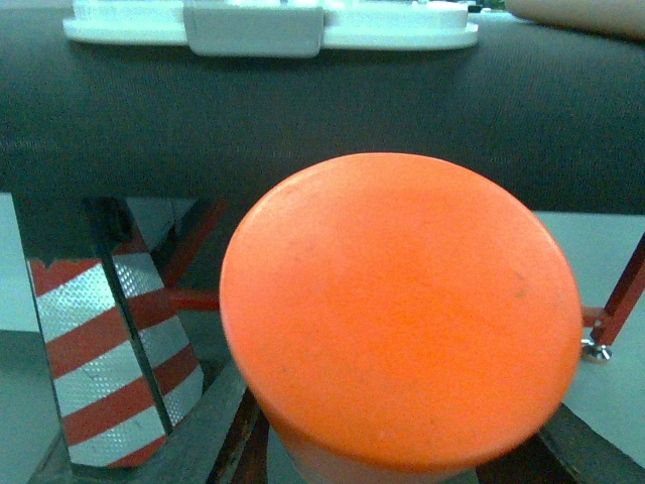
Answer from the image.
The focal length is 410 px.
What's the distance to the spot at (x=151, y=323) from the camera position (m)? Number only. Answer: 0.646
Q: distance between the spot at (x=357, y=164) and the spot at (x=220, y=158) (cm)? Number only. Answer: 13.6
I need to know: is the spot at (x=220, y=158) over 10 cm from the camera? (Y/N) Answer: Y
